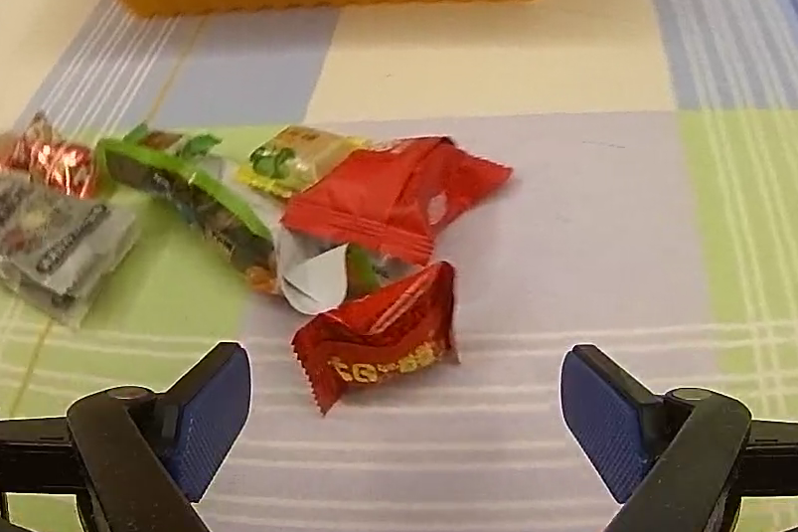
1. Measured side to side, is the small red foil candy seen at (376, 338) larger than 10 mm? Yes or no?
Yes.
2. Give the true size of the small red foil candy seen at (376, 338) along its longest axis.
The physical length of the small red foil candy seen at (376, 338) comes to roughly 44 mm.
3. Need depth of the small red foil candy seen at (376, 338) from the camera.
The range from the camera to the small red foil candy seen at (376, 338) is 190 mm.
